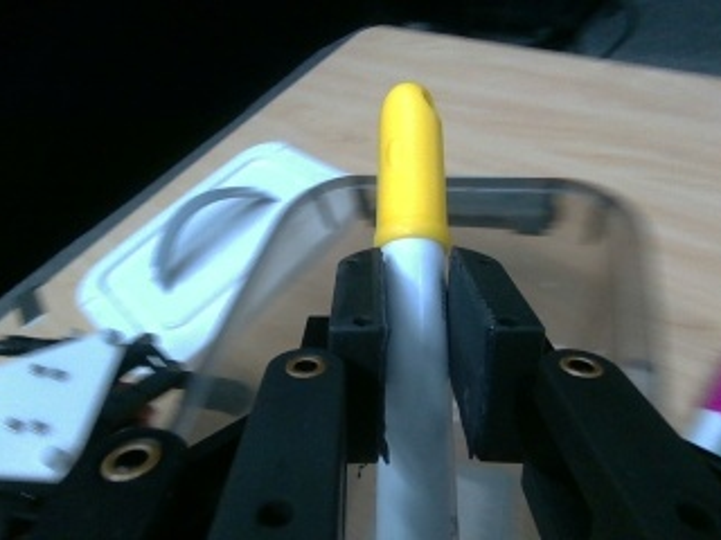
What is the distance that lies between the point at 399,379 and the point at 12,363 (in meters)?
0.166

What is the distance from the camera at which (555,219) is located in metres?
0.212

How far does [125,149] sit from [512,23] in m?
1.370

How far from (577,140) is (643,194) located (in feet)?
0.262

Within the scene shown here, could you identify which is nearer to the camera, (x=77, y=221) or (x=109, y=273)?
(x=109, y=273)

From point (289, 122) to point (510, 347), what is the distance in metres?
0.509

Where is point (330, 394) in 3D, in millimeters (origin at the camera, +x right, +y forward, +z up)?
(-4, 67, -17)

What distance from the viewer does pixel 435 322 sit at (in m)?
0.098

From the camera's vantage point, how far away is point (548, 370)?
0.070 m

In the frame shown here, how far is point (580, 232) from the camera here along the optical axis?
200 millimetres

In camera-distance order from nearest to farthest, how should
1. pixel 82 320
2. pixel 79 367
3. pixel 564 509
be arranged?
pixel 564 509, pixel 79 367, pixel 82 320

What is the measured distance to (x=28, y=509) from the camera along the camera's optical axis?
7.53 inches

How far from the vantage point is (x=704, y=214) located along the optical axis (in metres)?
0.336

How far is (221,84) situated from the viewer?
731 millimetres

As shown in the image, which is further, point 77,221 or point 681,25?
point 681,25

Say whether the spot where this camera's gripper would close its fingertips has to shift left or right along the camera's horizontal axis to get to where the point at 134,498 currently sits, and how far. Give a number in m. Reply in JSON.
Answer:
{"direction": "left", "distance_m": 0.035}

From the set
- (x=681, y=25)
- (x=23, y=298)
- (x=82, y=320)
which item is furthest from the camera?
(x=681, y=25)

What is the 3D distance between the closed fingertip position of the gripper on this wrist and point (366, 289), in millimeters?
25

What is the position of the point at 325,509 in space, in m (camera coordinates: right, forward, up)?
(-0.003, 0.049, -0.024)

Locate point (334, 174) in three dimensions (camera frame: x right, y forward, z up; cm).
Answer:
(-2.4, 46.3, 9.0)

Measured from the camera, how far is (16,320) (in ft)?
1.464

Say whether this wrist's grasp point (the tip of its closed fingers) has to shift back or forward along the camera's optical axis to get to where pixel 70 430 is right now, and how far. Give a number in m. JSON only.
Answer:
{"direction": "forward", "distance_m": 0.065}

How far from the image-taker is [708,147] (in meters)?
0.372

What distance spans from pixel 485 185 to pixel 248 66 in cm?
63.5

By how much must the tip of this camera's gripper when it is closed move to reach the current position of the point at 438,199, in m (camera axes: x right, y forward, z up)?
(0.009, 0.010, 0.024)

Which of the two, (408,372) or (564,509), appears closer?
(564,509)

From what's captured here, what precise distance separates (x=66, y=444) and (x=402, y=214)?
0.485ft
